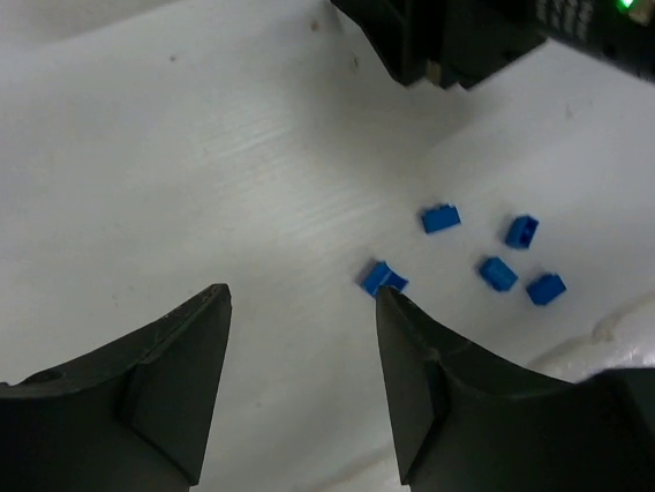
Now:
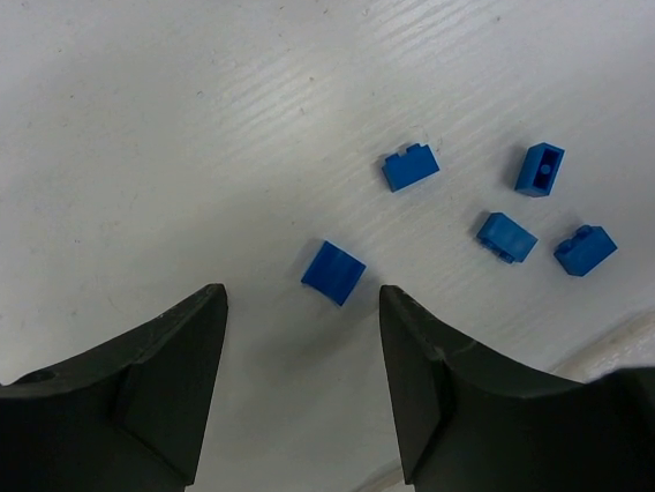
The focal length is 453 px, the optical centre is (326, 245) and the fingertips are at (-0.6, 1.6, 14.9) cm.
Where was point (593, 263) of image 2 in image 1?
[550, 297]
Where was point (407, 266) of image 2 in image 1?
[430, 286]
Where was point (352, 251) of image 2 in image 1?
[395, 270]
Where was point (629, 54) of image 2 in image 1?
[581, 167]
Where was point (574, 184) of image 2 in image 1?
[544, 246]
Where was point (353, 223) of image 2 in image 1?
[398, 251]
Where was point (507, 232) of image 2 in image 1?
[500, 270]
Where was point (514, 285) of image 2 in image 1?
[500, 307]
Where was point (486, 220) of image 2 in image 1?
[486, 261]
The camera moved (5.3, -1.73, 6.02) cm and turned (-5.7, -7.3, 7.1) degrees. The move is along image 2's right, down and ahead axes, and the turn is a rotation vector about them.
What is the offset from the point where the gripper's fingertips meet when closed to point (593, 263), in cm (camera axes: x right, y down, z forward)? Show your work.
In image 1: (550, 297)
Lens distortion: small
With the camera's turn undone = (550, 297) rotated by (5.7, 7.3, -7.1) degrees = (628, 220)
Shift in y = 220 - 263 = -43 px
Pixels from centre = 220 - 245 = -25 px
Depth = (focal length × move down - pixels from centre × move ahead) / shift = (453 × (-1.73) - (-25) × 6.02) / (-43) = (-783.69 - (-150.5)) / (-43) = -633.19 / (-43) = 14.7 cm
Right of the camera = (x - centre x) × depth / focal length = (593 - 326) × 14.7 / 453 = 8.7 cm
Down from the camera = (y - centre y) × depth / focal length = (263 - 245) × 14.7 / 453 = 0.6 cm
Offset = (right, down, depth) - fingertips = (8.7, 0.6, 14.7) - (-0.6, 1.6, 14.9) = (9.3, -1.0, -0.2) cm
Between the fingers? no
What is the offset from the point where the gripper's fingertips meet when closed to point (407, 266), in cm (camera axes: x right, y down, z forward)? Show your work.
In image 1: (430, 286)
Lens distortion: small
With the camera's turn undone = (430, 286) rotated by (5.7, 7.3, -7.1) degrees = (494, 224)
Shift in x = 494 - 407 = 87 px
Pixels from centre = 494 - 326 = 168 px
Depth = (focal length × move right - pixels from centre × move ahead) / shift = (453 × 5.3 - 168 × 6.02) / 87 = (2400.9 - 1011.36) / 87 = 1389.54 / 87 = 16.0 cm
Right of the camera = (x - centre x) × depth / focal length = (407 - 326) × 16.0 / 453 = 2.9 cm
Down from the camera = (y - centre y) × depth / focal length = (266 - 245) × 16.0 / 453 = 0.7 cm
Offset = (right, down, depth) - fingertips = (2.9, 0.7, 16.0) - (-0.6, 1.6, 14.9) = (3.5, -0.9, 1.1) cm
Between the fingers? maybe
